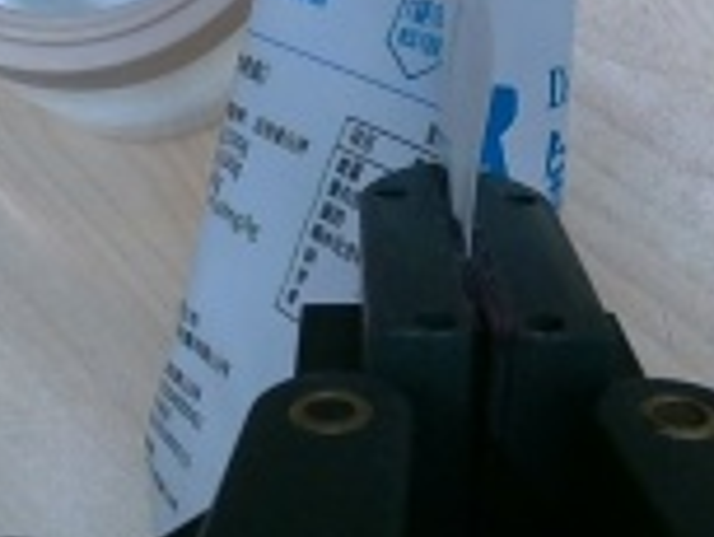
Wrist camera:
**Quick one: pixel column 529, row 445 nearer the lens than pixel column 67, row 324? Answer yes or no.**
Yes.

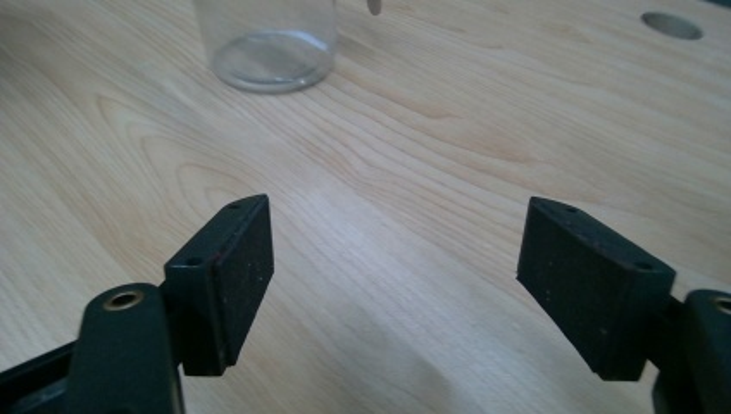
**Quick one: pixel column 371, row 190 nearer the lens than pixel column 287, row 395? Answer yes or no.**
No.

